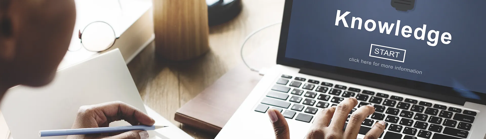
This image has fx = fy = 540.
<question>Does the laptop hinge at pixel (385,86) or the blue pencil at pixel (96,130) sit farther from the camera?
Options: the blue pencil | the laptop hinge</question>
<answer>the laptop hinge</answer>
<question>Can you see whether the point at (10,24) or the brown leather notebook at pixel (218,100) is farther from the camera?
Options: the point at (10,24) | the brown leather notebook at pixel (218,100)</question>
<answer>the brown leather notebook at pixel (218,100)</answer>
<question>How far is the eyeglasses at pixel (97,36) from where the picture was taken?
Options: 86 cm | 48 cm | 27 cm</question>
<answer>86 cm</answer>
